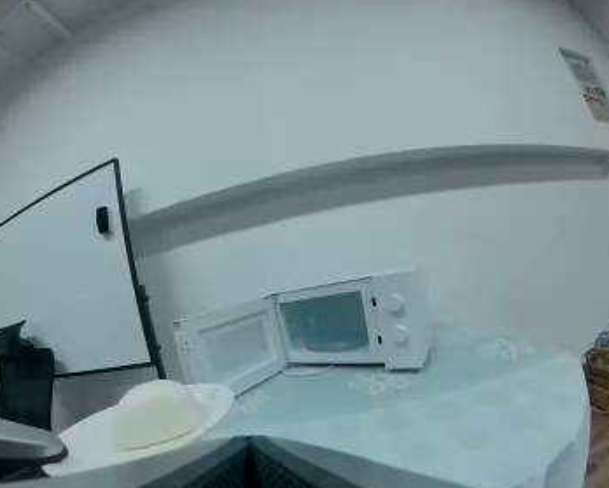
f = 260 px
[request] Give the depth of point (130, 223) relative to the camera. In centimetres, please. A rough figure will do. Tell me briefly.
[reply] Somewhere near 112 cm.
[request] Length of the straight line joining point (81, 313) and point (130, 223)? In centimetres, please. A rough figure will do. Answer in a sentence.
[reply] The distance is about 50 cm.
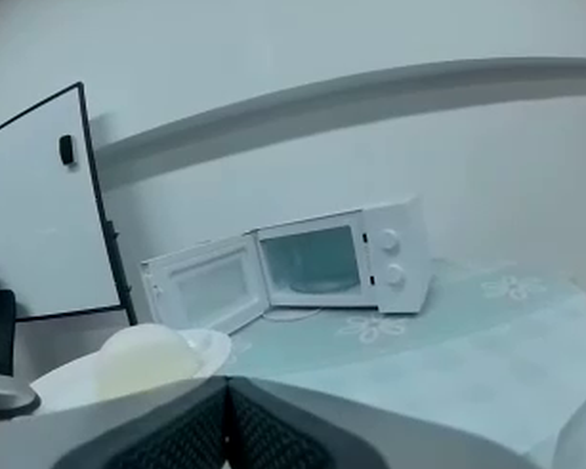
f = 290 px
[request] Give the depth of point (52, 246) relative to the camera. In centimetres, please. A rough figure will do. Tell me briefly.
[reply] Somewhere near 90 cm.
[request] Length of the straight line joining point (230, 16) and point (52, 246)? In centimetres, please. A rough figure will do. Answer in a sentence.
[reply] The distance is about 122 cm.
